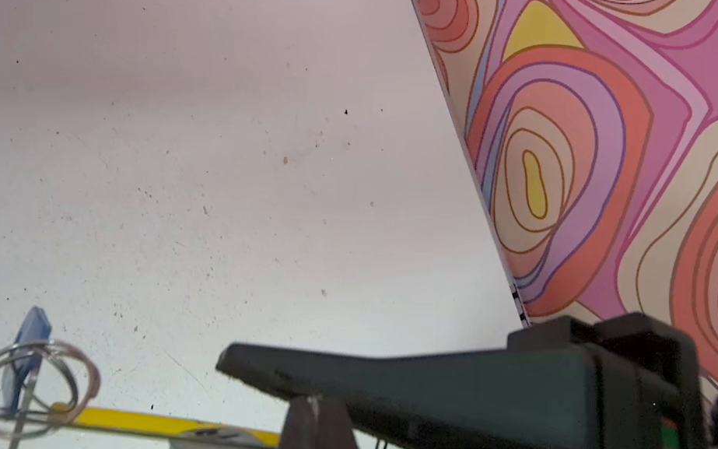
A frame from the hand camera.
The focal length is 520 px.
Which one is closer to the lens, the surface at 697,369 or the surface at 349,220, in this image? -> surface at 697,369
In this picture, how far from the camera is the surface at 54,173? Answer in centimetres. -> 40.5
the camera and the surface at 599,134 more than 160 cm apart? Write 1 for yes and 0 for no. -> 0
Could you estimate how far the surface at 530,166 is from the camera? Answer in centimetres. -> 79.2
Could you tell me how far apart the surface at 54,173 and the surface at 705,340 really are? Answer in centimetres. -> 73.9
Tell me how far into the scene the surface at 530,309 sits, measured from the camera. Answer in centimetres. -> 85.6
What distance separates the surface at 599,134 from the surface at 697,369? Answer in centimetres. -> 64.2
